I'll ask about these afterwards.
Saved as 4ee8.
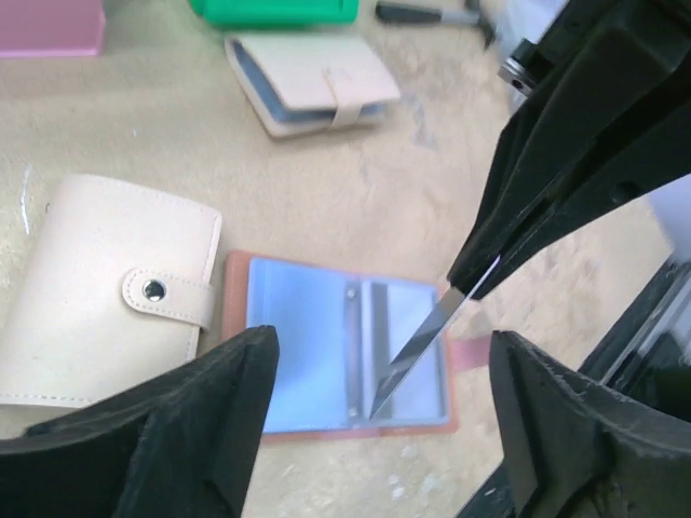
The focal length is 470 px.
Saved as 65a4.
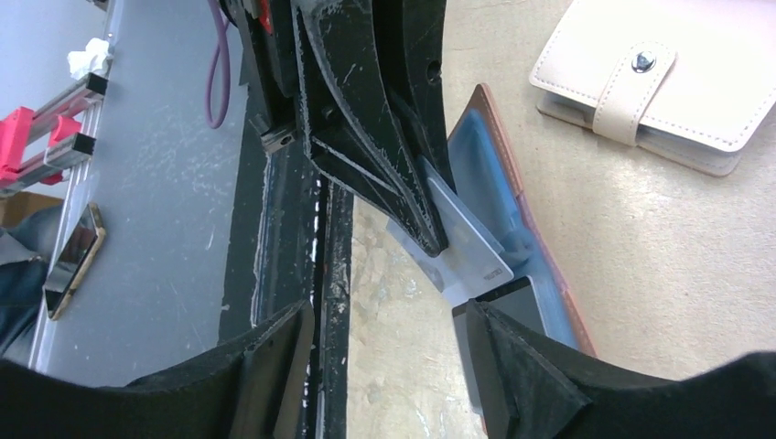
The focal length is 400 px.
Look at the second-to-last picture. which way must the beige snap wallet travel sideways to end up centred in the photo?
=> Right.
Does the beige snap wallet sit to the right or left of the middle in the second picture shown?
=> Right.
